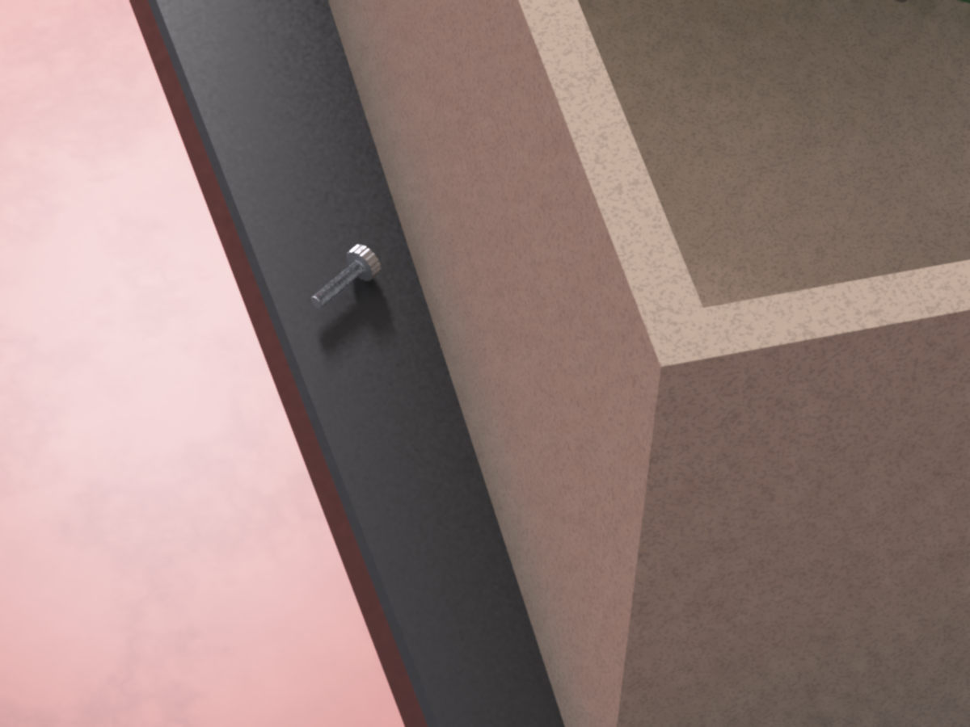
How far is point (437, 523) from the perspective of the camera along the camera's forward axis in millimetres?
692

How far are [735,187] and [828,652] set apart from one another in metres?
0.200

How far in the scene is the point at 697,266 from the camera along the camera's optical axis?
745 millimetres

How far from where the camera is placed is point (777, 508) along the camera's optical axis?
1.803ft

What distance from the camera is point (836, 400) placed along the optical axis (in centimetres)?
52.7

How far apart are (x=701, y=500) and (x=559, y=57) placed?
9.3 cm

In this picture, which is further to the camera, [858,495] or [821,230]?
[821,230]

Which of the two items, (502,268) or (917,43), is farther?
(917,43)

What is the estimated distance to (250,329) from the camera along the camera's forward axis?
1833 millimetres

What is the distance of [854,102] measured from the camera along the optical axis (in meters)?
0.786

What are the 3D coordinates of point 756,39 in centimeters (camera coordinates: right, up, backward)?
(7.8, 9.3, -80.1)

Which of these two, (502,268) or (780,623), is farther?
(502,268)

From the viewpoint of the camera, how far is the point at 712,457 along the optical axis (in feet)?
1.741

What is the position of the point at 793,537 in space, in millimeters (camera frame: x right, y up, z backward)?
(62, -35, -559)

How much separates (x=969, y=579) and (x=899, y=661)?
0.096ft

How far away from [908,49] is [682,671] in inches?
10.83

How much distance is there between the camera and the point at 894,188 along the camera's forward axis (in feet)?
2.510
